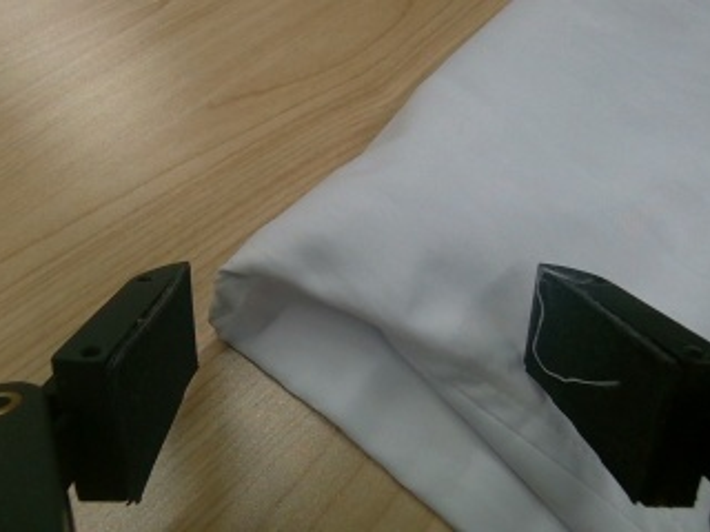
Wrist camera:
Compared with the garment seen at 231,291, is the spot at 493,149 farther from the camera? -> Yes
